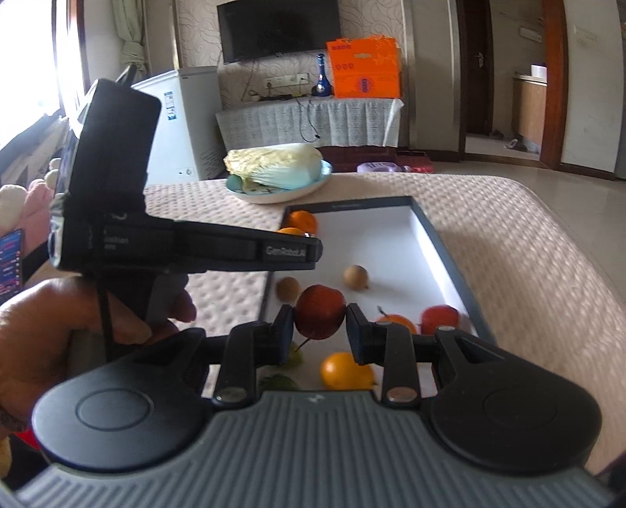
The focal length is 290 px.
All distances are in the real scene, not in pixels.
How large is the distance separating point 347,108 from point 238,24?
112.0cm

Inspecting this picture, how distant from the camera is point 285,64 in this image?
6.125 feet

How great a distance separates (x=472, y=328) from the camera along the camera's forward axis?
201mm

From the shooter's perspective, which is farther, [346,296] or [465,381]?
[346,296]

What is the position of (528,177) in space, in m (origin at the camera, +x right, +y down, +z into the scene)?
(1.623, -0.484, 1.771)

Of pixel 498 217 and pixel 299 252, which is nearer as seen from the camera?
pixel 299 252

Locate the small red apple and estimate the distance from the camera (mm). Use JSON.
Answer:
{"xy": [321, 317], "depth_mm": 123}

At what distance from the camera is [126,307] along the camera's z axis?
0.111 meters

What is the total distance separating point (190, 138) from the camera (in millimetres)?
1662

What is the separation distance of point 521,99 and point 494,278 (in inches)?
128.89

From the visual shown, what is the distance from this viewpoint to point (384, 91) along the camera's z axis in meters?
1.507

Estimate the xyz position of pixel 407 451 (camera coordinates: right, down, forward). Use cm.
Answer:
(1.6, 3.7, 3.9)

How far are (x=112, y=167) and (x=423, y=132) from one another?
85.68 inches

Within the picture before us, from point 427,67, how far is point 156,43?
2.240 meters

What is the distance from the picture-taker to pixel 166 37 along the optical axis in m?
1.776

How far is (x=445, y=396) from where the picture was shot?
5.2 centimetres

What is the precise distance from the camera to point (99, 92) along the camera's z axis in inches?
2.94

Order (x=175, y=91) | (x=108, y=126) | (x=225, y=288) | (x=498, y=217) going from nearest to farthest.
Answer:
(x=108, y=126) < (x=225, y=288) < (x=498, y=217) < (x=175, y=91)
